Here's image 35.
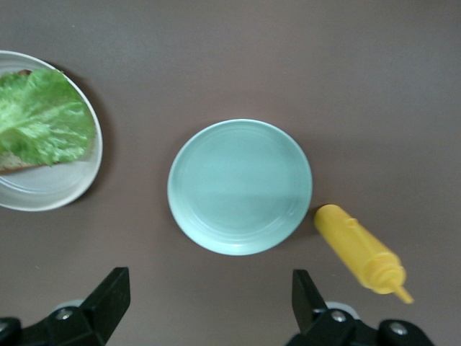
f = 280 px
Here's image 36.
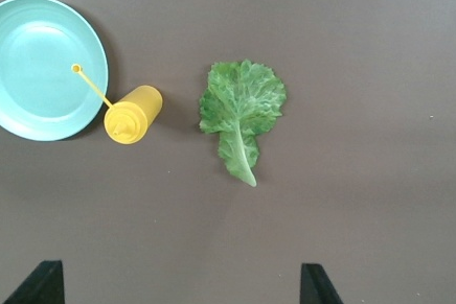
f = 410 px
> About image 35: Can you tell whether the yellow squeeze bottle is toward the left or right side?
right
